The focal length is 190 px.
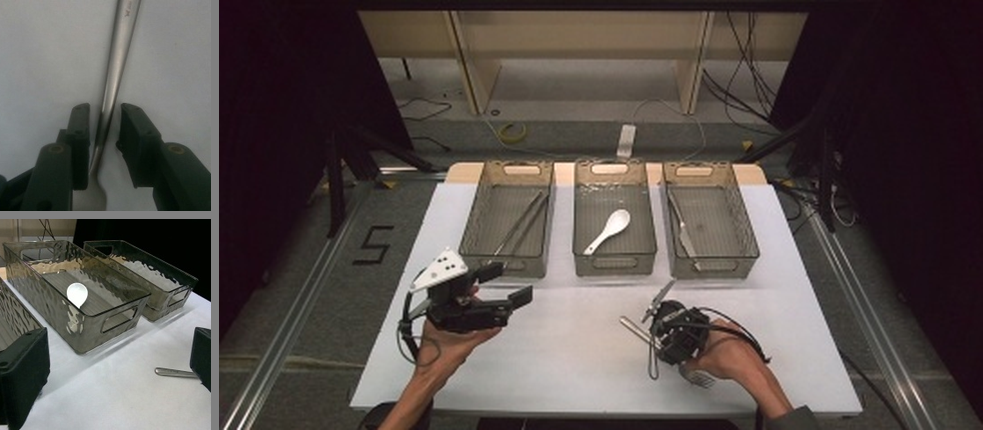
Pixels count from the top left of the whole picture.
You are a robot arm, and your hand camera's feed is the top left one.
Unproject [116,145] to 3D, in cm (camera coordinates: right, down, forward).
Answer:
(0.6, 2.4, 11.4)

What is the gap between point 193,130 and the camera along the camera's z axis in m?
0.117

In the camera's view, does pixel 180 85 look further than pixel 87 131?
Yes

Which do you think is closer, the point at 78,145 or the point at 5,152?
the point at 78,145

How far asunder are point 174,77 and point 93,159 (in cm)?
6.7

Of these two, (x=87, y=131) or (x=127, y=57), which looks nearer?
(x=87, y=131)

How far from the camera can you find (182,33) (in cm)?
11.3

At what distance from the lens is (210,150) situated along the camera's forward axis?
11.9cm

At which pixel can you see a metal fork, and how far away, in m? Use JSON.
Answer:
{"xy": [120, 56], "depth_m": 0.109}

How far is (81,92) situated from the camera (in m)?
0.111

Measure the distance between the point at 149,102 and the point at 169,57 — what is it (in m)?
0.028

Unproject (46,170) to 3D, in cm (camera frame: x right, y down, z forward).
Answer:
(-1.8, 2.0, 5.8)

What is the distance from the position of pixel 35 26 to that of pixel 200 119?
11.0cm

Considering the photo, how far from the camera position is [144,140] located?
0.233ft

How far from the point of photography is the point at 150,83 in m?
0.114

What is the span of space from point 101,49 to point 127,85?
2.6 cm

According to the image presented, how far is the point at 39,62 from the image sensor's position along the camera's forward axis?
4.25 inches

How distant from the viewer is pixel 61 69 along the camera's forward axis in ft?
0.358
